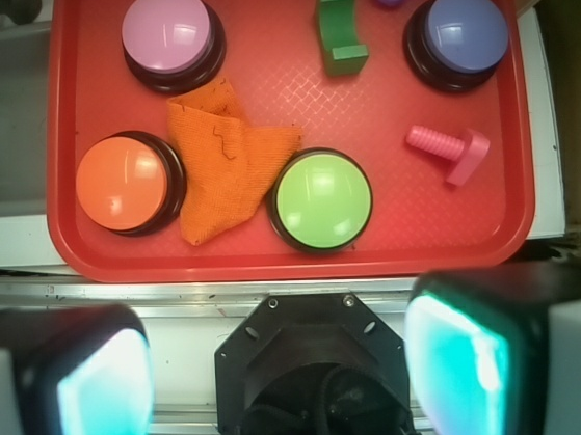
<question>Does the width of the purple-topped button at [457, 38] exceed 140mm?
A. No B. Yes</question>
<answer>A</answer>
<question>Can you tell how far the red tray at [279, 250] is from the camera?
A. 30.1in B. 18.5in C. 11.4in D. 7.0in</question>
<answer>C</answer>
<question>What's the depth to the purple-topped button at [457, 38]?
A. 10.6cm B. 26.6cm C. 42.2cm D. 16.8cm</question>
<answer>B</answer>
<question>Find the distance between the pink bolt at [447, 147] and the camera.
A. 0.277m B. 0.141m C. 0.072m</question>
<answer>A</answer>
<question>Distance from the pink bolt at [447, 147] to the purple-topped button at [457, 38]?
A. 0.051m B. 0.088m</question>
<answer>B</answer>
